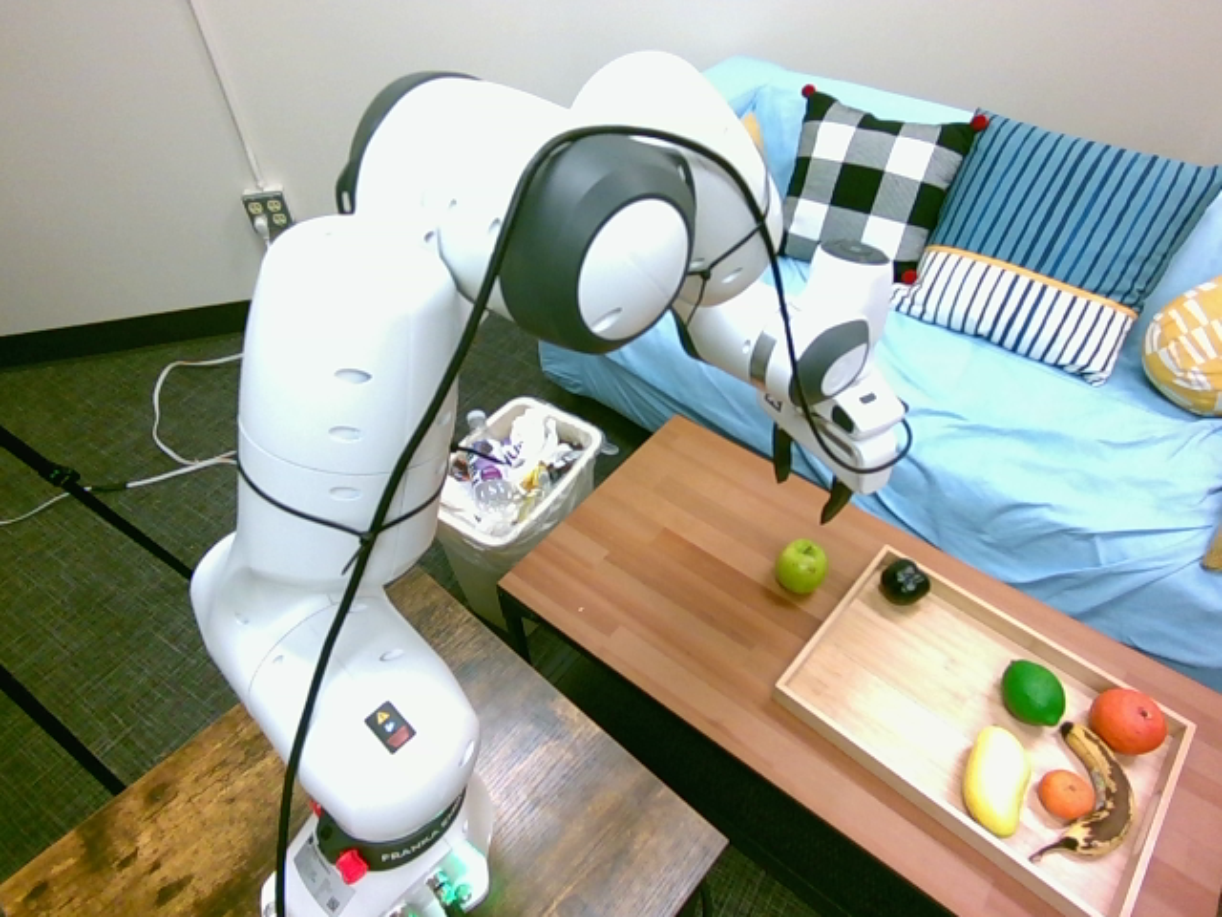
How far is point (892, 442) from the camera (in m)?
0.804
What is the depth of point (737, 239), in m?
0.502
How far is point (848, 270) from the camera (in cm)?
71.2
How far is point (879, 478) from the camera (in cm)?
82.0
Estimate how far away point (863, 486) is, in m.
0.820
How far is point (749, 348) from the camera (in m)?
0.722
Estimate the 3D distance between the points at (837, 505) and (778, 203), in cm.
47.5
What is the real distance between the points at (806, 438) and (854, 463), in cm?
7.9
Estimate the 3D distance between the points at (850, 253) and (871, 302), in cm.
5.2
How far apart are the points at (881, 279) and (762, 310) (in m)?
0.118
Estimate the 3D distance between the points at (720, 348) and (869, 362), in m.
0.169
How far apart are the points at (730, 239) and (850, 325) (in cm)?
25.1
